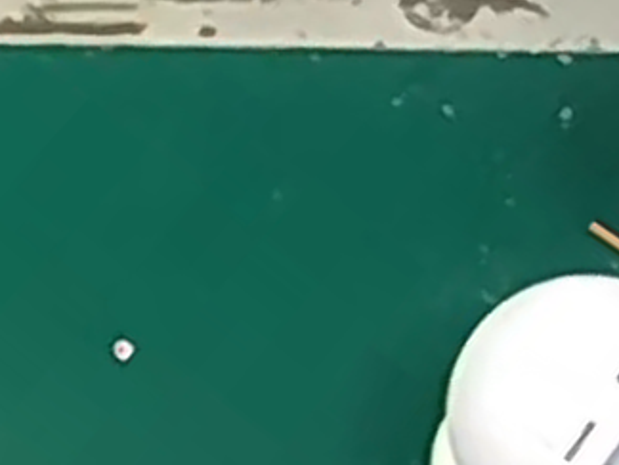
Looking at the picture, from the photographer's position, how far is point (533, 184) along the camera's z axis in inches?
20.17

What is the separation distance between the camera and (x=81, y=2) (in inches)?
21.52

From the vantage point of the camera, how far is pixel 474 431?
403 millimetres

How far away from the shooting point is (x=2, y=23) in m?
0.540

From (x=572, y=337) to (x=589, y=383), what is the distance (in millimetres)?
18

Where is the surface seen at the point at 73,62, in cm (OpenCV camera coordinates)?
(-8.4, -6.0, 51.9)

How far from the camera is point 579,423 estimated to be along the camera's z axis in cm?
38.1

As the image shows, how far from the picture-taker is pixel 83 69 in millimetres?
516

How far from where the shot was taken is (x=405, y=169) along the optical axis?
0.508 metres

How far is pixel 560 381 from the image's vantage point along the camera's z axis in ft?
1.283

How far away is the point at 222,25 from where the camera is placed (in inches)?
21.49

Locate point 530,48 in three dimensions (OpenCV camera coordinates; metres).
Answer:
(0.083, -0.069, 0.553)

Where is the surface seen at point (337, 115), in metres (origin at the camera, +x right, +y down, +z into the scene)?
(0.010, -0.041, 0.518)
